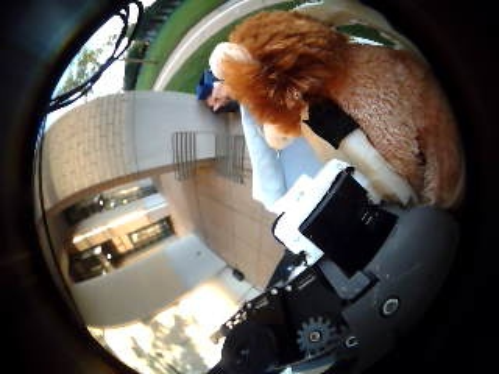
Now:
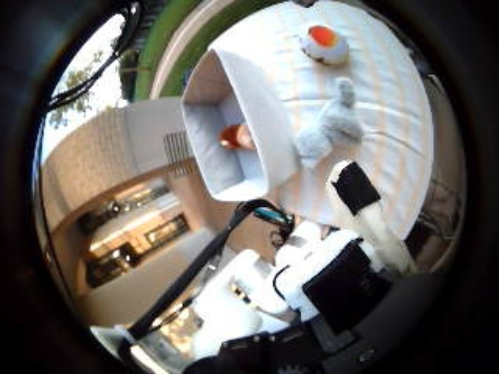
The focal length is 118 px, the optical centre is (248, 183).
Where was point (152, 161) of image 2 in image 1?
[154, 158]
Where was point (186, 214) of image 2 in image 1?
[173, 217]
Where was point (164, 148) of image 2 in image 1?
[170, 146]
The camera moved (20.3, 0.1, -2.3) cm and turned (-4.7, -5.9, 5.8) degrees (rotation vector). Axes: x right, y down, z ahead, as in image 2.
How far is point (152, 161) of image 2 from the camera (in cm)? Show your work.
Match in image 1: (154, 158)
Lens distortion: too large to triangulate
Depth by eye ≈ 103.3 cm
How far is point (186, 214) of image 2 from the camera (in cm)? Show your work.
Match in image 1: (173, 217)
Lens distortion: too large to triangulate
Depth by eye ≈ 475.4 cm
